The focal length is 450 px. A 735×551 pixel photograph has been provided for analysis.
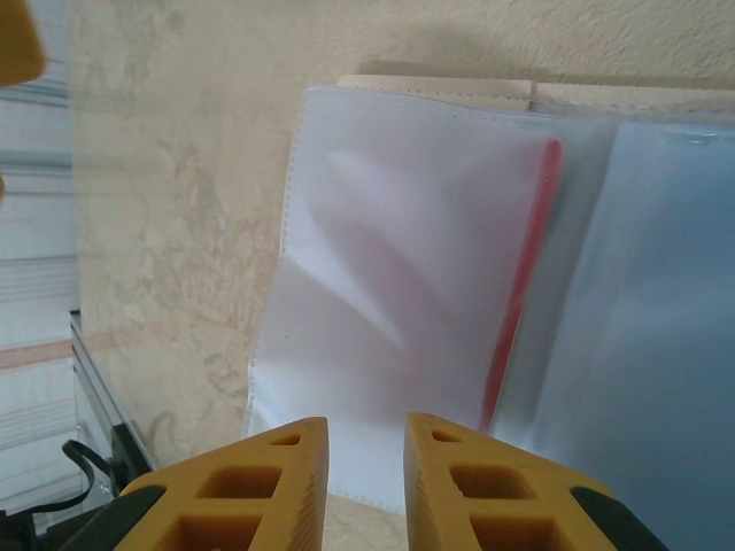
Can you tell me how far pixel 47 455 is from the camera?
583 millimetres

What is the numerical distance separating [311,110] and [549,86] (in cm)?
5.5

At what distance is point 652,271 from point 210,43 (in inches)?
7.74

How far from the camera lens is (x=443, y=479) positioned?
0.07 metres

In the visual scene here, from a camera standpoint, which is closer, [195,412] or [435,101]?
[435,101]

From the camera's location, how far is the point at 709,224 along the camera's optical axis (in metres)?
0.07

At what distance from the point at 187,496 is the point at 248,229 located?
13.9 centimetres

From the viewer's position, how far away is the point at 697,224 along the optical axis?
0.236 feet

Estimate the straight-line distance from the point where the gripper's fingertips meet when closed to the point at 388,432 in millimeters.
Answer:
30

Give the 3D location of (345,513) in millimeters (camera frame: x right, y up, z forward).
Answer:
(-7, -86, 160)

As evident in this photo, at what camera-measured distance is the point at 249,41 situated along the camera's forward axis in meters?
0.17

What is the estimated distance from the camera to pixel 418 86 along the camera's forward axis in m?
0.12

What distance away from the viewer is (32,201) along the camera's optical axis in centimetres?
48.4

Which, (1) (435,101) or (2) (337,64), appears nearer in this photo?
(1) (435,101)

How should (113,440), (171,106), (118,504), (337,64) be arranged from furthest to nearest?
(113,440)
(171,106)
(337,64)
(118,504)

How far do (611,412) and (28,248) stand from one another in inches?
23.23

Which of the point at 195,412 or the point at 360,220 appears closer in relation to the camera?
the point at 360,220

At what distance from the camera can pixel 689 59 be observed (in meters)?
0.07

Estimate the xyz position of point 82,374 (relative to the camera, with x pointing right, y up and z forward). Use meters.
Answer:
(-0.331, -0.120, 0.526)

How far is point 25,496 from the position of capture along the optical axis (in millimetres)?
582

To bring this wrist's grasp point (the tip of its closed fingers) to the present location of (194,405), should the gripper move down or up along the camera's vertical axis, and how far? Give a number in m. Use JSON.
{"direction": "down", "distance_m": 0.044}

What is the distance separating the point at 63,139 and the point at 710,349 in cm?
57.9

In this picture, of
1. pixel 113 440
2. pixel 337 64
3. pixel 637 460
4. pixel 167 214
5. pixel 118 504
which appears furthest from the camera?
pixel 113 440

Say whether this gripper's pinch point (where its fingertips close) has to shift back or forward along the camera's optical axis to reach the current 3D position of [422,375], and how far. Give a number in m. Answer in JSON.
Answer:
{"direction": "forward", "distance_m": 0.020}

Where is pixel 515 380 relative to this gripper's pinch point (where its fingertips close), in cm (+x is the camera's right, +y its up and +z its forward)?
(3.3, 1.0, 0.7)

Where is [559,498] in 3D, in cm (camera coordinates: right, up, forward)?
(2.7, -3.1, 6.1)

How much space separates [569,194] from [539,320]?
0.088 ft
